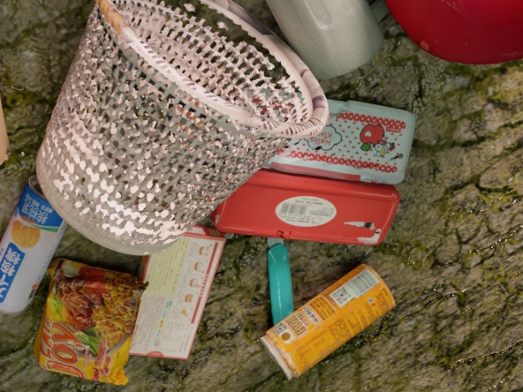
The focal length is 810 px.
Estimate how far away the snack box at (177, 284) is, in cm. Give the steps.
Edge pixels: (193, 226), (152, 356)
True size ≈ 14.6 cm
Size in pixels = √((193 - 152)² + (356 - 226)²) = 136 px
Distance from the camera = focal length × true size / size in pixels = 810 × 14.6 / 136 = 87.0 cm
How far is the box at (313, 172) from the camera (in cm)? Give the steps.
Edge pixels: (211, 214), (395, 213)
True size ≈ 19.0 cm
Size in pixels = √((395 - 211)² + (214 - 213)²) = 184 px
Distance from the camera = focal length × true size / size in pixels = 810 × 19.0 / 184 = 83.6 cm
